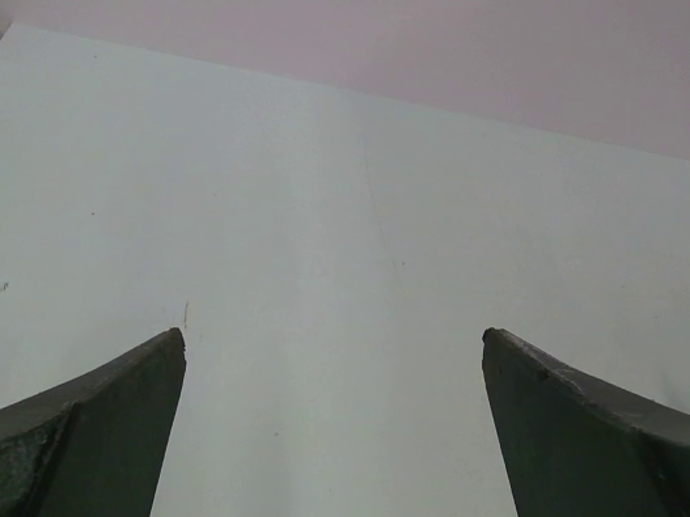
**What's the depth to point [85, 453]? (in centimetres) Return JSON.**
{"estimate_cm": 9.0}

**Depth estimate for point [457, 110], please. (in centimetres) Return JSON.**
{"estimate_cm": 75.8}

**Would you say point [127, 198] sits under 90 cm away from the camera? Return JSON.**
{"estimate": true}

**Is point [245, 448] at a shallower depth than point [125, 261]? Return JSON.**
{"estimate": true}

